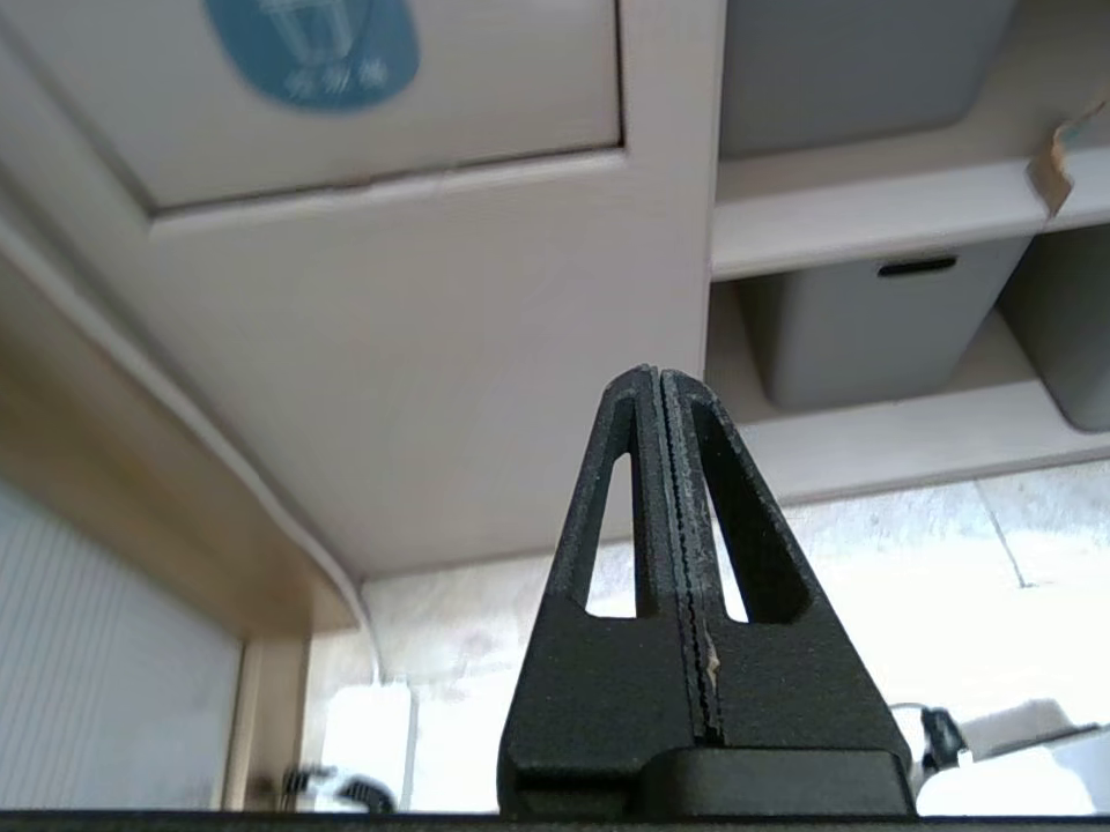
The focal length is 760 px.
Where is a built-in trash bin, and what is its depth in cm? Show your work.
Location: (501, 81)
Edges: (66, 104), (619, 104)
Size in the image = 619 - 66 = 553 px
True size ≈ 30.0 cm
Depth = focal length · true size / size in the image = 760 · 30.0 / 553 = 41.2 cm
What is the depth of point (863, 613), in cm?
87.3
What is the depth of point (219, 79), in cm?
40.8
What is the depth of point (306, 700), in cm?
88.3
